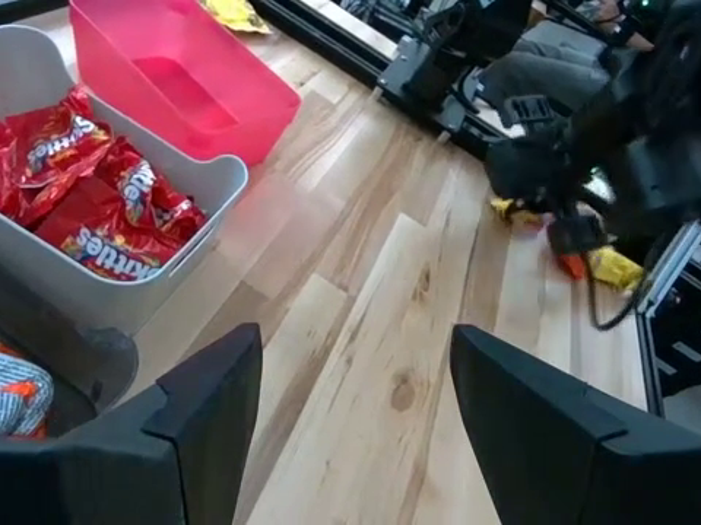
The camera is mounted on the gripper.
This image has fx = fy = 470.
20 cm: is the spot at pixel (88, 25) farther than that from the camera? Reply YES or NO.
YES
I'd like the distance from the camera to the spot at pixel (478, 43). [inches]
It's roughly 22.2 in from the lens.
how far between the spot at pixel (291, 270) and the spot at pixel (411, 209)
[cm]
Roughly 18.3 cm.
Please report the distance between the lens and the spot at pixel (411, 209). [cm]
Around 52.1 cm.
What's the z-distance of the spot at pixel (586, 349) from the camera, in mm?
Its depth is about 508 mm.
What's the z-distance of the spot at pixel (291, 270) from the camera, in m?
Approximately 0.393 m.
